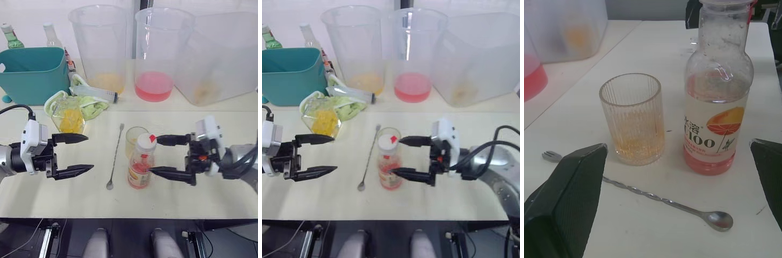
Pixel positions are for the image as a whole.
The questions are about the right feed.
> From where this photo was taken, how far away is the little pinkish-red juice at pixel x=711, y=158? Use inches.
Depth: 9.3 in.
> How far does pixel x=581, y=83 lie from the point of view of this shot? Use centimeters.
Looks like 44.2 cm.
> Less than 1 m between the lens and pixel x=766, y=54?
yep
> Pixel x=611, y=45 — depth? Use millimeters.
Approximately 575 mm.
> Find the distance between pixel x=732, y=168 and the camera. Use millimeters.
About 251 mm.
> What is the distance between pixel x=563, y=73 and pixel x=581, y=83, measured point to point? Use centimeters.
Best guess: 7.4 cm.
